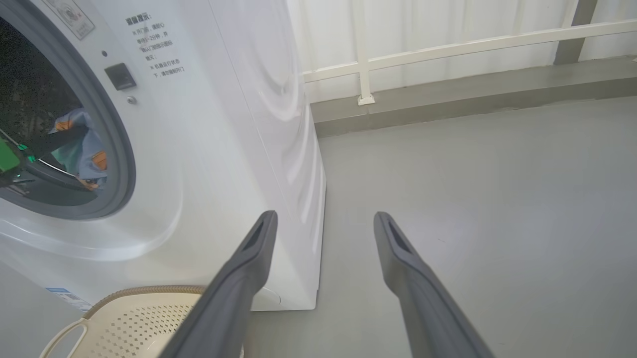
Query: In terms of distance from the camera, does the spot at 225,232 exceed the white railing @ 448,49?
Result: no
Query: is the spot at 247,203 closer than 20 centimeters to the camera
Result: no
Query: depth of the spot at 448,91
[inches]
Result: 36.7
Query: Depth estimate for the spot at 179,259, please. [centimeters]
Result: 36.6
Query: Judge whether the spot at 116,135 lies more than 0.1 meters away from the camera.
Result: yes
